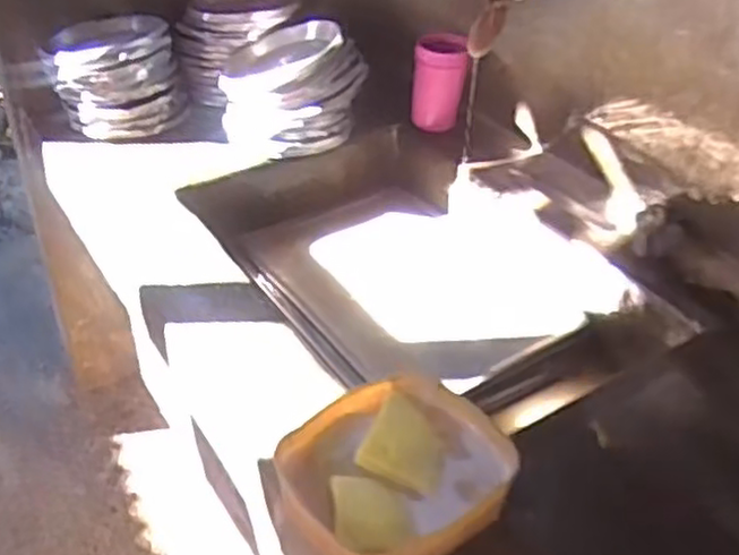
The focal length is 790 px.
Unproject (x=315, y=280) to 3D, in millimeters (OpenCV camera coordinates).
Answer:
(-85, 4, 1217)

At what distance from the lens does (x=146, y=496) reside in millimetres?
1600

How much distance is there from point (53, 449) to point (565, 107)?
4.282 feet

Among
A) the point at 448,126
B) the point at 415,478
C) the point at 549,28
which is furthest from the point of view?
the point at 448,126

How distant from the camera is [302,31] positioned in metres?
1.294

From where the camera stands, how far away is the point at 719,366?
935 mm

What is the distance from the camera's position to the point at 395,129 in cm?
137.9

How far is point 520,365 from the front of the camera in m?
1.031

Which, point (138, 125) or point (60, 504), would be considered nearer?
point (138, 125)

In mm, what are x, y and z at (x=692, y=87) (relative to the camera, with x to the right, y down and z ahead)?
(417, -246, 1068)

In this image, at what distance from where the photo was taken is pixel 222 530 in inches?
60.33

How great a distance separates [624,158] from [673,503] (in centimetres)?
55.7

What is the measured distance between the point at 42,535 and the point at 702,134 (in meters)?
1.385

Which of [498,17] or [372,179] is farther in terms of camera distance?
[372,179]

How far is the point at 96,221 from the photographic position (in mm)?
1194

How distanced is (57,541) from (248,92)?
3.213 feet

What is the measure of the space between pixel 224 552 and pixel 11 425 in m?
0.666

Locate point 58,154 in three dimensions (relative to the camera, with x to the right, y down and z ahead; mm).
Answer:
(-521, -206, 1278)

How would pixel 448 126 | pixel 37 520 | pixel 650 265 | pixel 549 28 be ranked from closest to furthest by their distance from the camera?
pixel 650 265
pixel 549 28
pixel 448 126
pixel 37 520

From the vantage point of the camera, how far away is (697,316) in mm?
1003

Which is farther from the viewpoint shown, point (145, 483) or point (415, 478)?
point (145, 483)

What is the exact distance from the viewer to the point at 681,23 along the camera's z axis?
1045 mm

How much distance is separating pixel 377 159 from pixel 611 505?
2.461 feet
